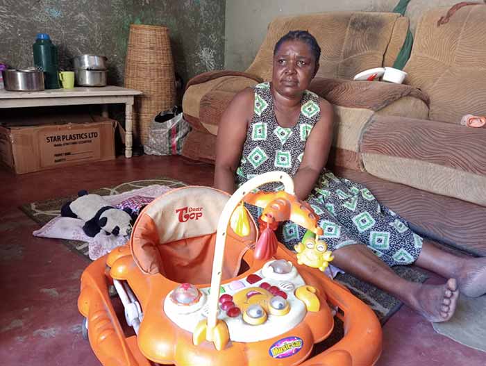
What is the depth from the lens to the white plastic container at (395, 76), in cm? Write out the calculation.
Edges: (383, 72), (405, 77)
True size across the line of sight ≈ 10.7 cm
Size in pixels = √((405 − 383)² + (77 − 72)²) = 23 px
Focal length ≈ 390 px
Depth = focal length × true size / size in pixels = 390 × 10.7 / 23 = 181.4 cm
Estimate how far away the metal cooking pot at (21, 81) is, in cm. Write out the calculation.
Edges: (3, 80), (44, 81)
True size across the line of sight ≈ 21.1 cm
Size in pixels = √((44 − 3)² + (81 − 80)²) = 41 px
Depth = focal length × true size / size in pixels = 390 × 21.1 / 41 = 200.7 cm
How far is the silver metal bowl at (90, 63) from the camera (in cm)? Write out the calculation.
Edges: (73, 61), (106, 62)
True size across the line of sight ≈ 20.6 cm
Size in pixels = √((106 − 73)² + (62 − 61)²) = 33 px
Depth = focal length × true size / size in pixels = 390 × 20.6 / 33 = 243.5 cm
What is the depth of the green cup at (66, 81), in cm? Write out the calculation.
Edges: (66, 71), (66, 89)
True size across the line of sight ≈ 10.6 cm
Size in pixels = 89 − 71 = 18 px
Depth = focal length × true size / size in pixels = 390 × 10.6 / 18 = 229.7 cm
